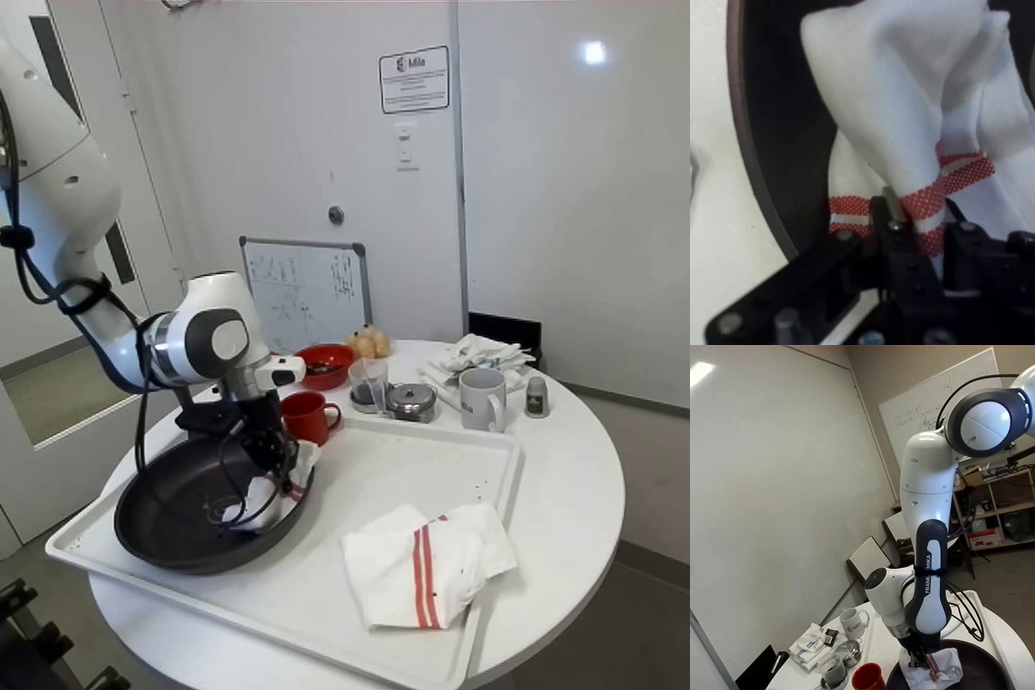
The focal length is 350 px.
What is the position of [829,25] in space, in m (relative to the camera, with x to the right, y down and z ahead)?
(-0.011, -0.049, 0.118)

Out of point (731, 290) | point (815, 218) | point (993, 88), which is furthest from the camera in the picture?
point (731, 290)

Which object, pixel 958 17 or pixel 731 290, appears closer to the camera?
pixel 958 17

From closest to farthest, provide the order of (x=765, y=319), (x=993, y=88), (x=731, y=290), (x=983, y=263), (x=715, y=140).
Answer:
(x=765, y=319) < (x=983, y=263) < (x=993, y=88) < (x=715, y=140) < (x=731, y=290)

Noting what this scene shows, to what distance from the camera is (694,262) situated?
24.4 cm

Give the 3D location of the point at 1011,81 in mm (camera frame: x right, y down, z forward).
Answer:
(64, -39, 155)

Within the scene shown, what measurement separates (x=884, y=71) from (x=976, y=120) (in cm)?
6.1

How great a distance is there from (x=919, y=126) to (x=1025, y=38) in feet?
0.284

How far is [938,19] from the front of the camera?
4.76 inches

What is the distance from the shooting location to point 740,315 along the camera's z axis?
0.273ft

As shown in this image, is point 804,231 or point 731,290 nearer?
point 804,231

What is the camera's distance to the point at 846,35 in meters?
0.115

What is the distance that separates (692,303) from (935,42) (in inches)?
9.68

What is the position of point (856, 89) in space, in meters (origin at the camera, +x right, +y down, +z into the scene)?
(-0.002, -0.028, 0.117)

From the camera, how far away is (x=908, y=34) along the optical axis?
11.8 centimetres

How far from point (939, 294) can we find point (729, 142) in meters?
0.167

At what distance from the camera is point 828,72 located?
119 mm

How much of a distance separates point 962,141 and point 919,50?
0.052 m

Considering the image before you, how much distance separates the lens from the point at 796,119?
0.170m

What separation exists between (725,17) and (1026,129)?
6.55 inches

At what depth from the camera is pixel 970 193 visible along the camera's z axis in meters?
0.167

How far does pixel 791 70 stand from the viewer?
16.2 centimetres
